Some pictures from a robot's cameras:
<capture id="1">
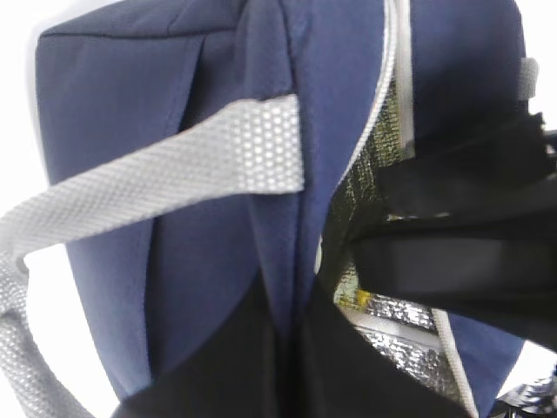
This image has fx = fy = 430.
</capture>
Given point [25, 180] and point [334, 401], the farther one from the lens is point [25, 180].
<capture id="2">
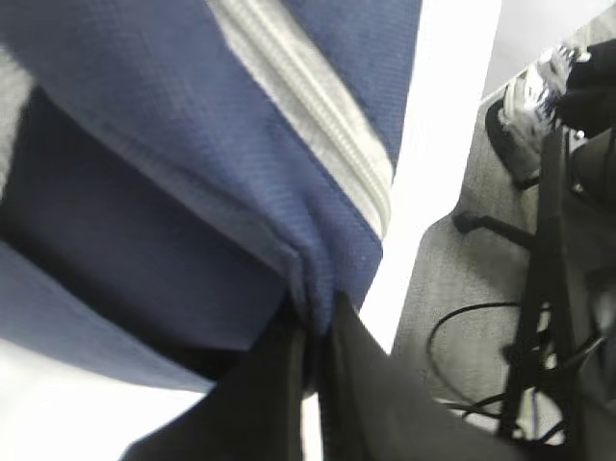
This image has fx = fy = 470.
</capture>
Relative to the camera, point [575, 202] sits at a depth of 43 centimeters.
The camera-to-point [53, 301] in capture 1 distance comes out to 27 centimeters.
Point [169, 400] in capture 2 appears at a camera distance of 24 centimeters.
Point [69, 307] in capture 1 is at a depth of 27 centimeters.
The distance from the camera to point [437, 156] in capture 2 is 39 centimeters.
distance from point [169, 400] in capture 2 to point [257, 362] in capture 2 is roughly 18 centimeters
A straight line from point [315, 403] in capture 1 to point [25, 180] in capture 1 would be 25 centimeters long.
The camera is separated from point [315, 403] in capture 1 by 6 centimeters.
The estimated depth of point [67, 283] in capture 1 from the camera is 27 centimeters.
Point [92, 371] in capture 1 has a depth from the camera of 28 centimeters.
